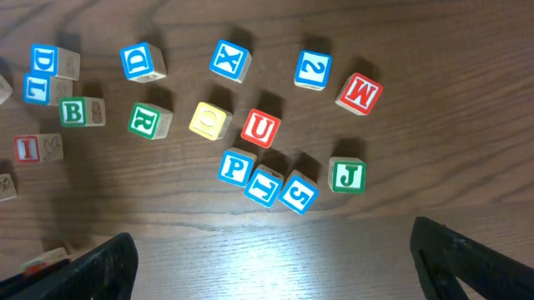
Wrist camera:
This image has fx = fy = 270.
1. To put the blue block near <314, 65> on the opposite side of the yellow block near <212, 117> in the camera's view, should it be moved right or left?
left
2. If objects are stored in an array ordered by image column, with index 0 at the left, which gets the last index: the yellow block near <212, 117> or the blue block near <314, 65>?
the blue block
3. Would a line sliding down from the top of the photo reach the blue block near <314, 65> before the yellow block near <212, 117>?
yes
